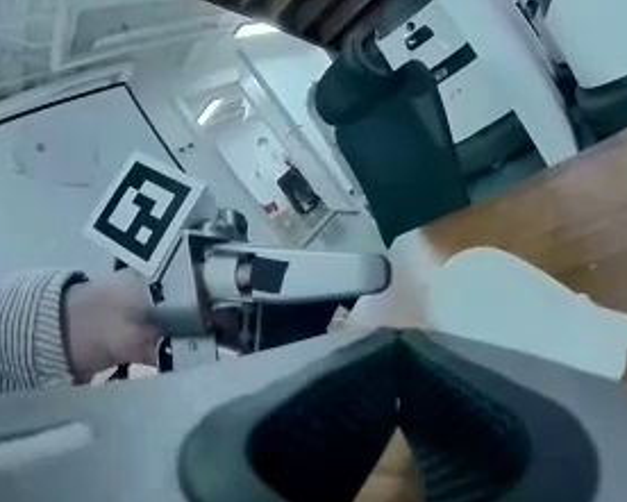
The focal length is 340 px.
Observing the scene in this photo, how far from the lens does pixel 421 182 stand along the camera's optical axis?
797mm

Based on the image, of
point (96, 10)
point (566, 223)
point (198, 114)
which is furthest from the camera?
point (198, 114)

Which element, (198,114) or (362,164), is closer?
(362,164)

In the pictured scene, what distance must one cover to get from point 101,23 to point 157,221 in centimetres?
290.3

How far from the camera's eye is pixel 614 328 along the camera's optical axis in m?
0.16

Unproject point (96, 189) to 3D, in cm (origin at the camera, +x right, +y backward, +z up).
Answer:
(-76.4, -115.6, 17.5)

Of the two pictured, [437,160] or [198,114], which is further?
[198,114]

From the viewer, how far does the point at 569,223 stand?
29.1 cm

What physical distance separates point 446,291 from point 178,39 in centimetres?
342.5

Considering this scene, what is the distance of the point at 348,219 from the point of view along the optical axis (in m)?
3.95

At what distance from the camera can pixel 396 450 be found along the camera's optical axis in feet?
0.88

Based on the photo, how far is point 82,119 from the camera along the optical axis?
1.18 metres

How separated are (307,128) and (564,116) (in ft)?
8.33

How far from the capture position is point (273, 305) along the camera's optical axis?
9.25 inches

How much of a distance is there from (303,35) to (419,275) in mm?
2849

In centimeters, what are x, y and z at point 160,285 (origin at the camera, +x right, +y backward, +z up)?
(-8.9, -20.6, -2.2)

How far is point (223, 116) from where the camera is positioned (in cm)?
400.8

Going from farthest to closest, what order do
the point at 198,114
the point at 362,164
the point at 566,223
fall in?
the point at 198,114, the point at 362,164, the point at 566,223

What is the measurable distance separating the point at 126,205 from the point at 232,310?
0.10 metres

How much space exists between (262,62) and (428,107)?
3.05 metres

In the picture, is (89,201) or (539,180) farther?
(89,201)

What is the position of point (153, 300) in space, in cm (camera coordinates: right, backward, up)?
(-9.2, -20.5, -3.1)

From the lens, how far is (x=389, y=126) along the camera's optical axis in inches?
31.35
